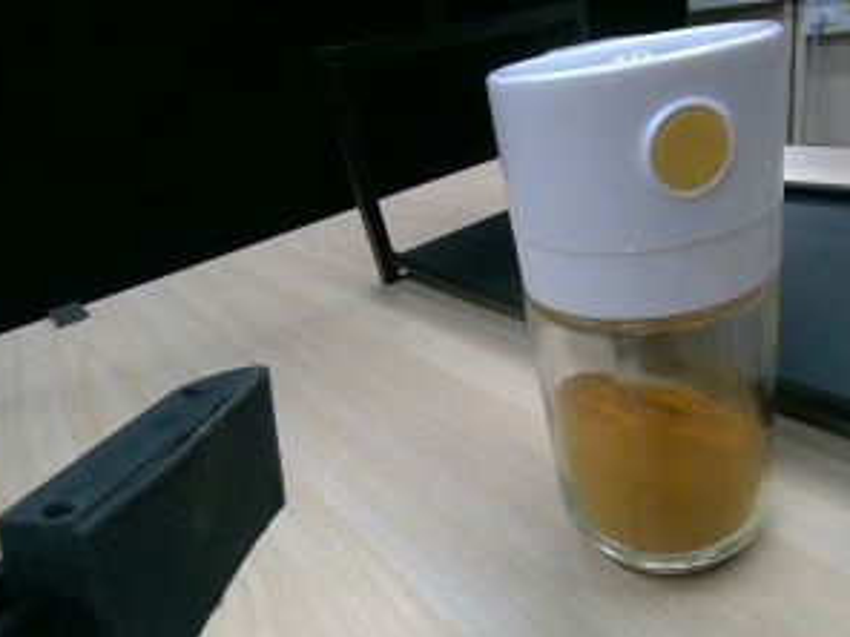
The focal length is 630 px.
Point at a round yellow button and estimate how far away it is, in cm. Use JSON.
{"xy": [690, 150], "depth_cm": 11.0}
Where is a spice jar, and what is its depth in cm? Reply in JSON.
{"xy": [638, 119], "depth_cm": 10.7}
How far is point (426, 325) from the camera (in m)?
0.327
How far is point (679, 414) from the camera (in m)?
0.136
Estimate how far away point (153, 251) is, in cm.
115.4
